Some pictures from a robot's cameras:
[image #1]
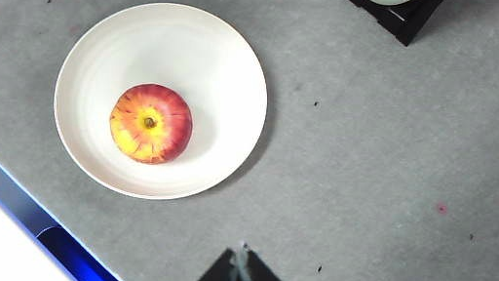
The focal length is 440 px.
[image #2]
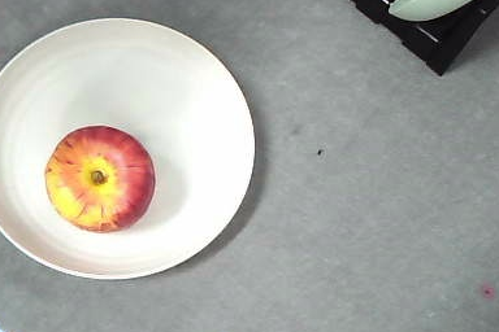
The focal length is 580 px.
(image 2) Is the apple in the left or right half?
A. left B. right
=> A.
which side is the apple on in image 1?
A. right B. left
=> B.
